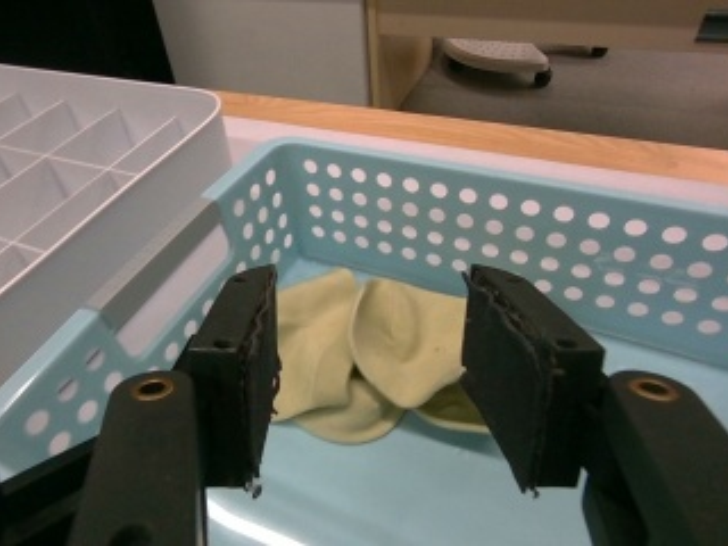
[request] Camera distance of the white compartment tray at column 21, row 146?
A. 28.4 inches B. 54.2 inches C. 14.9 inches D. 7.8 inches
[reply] C.
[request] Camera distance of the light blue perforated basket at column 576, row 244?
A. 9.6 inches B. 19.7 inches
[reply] A.
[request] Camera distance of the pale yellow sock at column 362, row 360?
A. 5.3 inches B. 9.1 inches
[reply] B.
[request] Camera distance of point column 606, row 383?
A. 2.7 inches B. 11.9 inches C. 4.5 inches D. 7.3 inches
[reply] A.
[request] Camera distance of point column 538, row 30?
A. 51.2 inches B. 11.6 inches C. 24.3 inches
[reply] A.
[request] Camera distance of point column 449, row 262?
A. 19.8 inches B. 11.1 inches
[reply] B.
